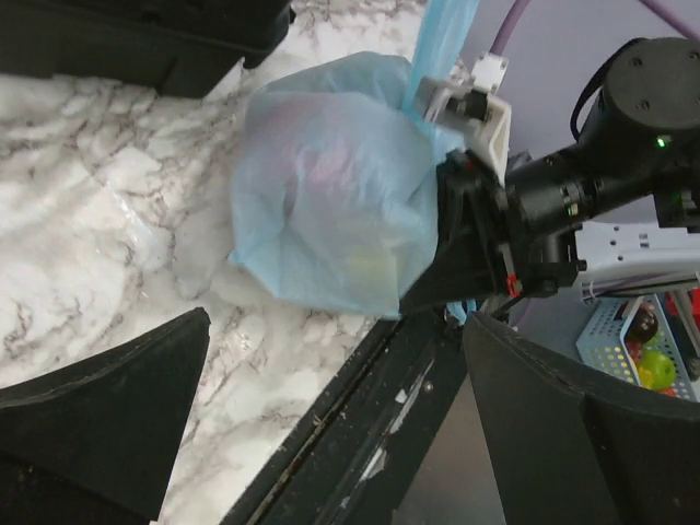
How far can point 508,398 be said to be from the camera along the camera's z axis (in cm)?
10.9

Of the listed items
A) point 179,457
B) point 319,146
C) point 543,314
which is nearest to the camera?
point 319,146

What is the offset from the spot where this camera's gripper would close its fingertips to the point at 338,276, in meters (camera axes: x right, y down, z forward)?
(-0.004, -0.013, 0.154)

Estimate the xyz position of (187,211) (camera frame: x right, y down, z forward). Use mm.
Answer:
(-140, -48, 362)

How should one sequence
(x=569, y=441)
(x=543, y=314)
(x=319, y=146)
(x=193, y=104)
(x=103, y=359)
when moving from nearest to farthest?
(x=569, y=441), (x=103, y=359), (x=319, y=146), (x=193, y=104), (x=543, y=314)

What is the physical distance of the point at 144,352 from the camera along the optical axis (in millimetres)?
105

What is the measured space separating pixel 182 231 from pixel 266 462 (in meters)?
0.209

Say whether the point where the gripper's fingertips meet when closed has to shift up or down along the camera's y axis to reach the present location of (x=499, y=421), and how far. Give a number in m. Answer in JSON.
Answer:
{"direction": "down", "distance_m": 0.023}

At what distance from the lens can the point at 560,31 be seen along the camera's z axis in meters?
0.629

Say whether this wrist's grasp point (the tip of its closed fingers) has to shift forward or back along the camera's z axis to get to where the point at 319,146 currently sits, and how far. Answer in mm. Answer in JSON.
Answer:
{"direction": "forward", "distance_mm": 120}

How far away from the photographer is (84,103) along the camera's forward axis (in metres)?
0.325

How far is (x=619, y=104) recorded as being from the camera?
224 mm

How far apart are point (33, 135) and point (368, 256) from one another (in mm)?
252

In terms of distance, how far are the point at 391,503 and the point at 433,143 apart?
36.0 centimetres

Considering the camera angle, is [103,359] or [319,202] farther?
[319,202]

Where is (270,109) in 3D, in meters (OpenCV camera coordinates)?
(-0.057, -0.109, 0.295)

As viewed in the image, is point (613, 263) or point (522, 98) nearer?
point (613, 263)

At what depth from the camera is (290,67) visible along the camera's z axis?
46.3 cm

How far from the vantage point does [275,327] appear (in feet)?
1.295

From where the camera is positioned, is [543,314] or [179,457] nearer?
[179,457]

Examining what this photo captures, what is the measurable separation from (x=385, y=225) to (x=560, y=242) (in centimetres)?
14.1

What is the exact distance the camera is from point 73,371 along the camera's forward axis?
91 mm

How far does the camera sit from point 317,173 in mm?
268

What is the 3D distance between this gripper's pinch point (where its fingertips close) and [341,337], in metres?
0.298

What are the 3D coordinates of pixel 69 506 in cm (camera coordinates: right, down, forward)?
(-5.2, 4.4, 7.8)

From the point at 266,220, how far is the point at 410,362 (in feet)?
0.926

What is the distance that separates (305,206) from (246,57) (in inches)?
4.89
